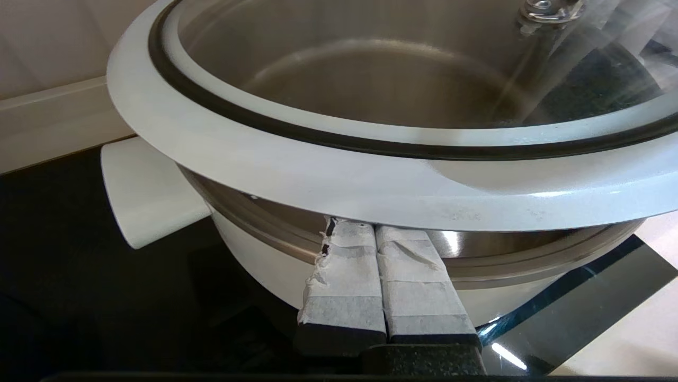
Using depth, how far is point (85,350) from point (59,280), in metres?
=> 0.062
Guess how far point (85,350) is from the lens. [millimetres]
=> 223
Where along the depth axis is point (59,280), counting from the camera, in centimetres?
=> 25.1
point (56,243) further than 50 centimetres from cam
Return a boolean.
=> false
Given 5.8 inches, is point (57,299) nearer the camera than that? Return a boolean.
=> false
